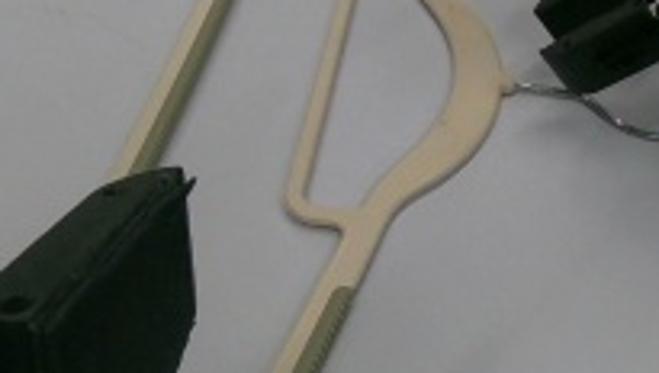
Between the point at (x=560, y=143) and the point at (x=268, y=345), the lens is nearest to the point at (x=268, y=345).
The camera depth at the point at (x=435, y=274) is 0.216 metres.
For the point at (x=226, y=352) versus the point at (x=85, y=85), closer to the camera is the point at (x=226, y=352).
The photo places the point at (x=445, y=319) at a depth of 0.206 metres.
From the lens, the point at (x=515, y=336) is about 0.202 metres away.
The 3D distance between the point at (x=226, y=352) and the point at (x=560, y=143) comes to 0.138 metres.
